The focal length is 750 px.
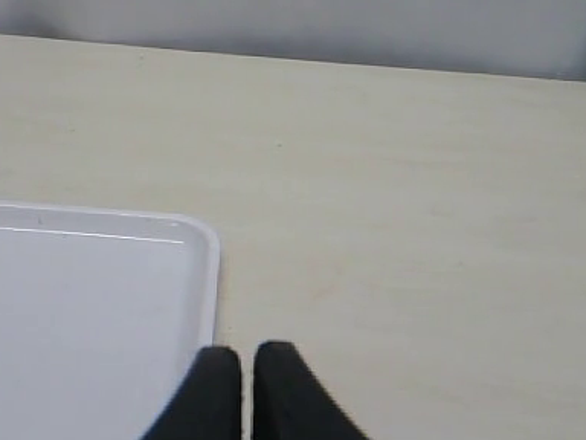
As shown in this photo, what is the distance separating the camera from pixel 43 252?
435 mm

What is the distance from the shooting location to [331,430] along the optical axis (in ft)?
0.289

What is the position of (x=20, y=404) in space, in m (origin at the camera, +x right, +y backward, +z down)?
(-0.129, -0.347, 0.087)

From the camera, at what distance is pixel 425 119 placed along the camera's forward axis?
0.634 metres

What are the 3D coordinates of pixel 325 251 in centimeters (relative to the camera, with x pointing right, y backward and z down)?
(2.0, -46.9, 1.9)

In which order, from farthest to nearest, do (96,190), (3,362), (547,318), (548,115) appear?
(548,115) → (96,190) → (547,318) → (3,362)

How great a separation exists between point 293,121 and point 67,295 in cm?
26.9

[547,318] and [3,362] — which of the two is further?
[547,318]

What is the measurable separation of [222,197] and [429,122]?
0.695 ft

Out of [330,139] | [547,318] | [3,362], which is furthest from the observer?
[330,139]

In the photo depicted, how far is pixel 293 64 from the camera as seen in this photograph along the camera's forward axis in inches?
27.84

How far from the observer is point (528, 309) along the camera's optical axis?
44.5 cm

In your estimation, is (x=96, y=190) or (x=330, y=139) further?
(x=330, y=139)

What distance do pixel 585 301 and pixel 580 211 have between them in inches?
4.02

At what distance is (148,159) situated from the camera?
541 millimetres

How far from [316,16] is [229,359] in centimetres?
65.4

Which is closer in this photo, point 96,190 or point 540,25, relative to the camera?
point 96,190

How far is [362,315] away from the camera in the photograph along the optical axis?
424 millimetres

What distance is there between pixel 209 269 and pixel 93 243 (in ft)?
0.251

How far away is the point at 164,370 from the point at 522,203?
29.0 centimetres

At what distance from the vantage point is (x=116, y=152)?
54.4cm

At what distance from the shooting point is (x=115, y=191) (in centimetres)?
50.0

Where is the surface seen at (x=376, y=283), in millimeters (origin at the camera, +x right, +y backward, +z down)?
(48, -448, 37)
